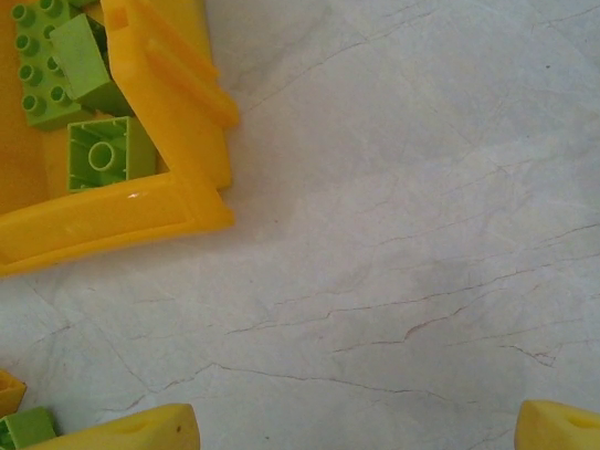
### which direction should the robot hand go, and how much, to face the orange-yellow container located at (166, 74) straight on
(in m)
The offset is 0.063 meters to the left and 0.065 meters up.

### right shift needed to reach the green brick located at (112, 152)?
No.

### Moving forward 0.15 meters along where it's aimed, does the hand stay short of the orange-yellow container located at (166, 74)?
No.

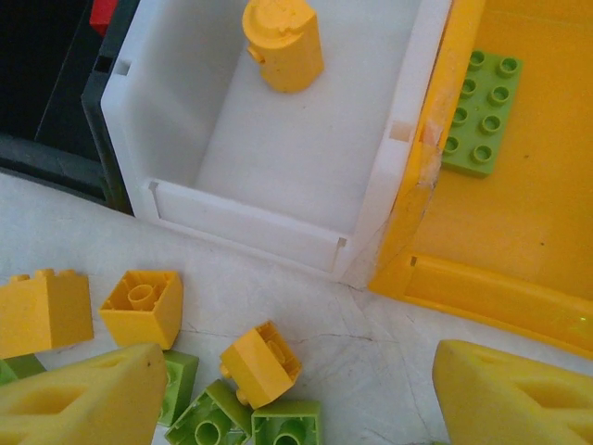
### which direction should the robot hand go, and how much, to face the small green brick located at (473, 146) straight on
(in m)
The offset is 0.089 meters to the right and 0.027 meters up.

### right shift needed to reach the yellow brick located at (46, 306)?
No.

### Moving forward 0.19 meters along where it's aimed, does the hand stay short of the small green brick located at (473, 146)?
No.

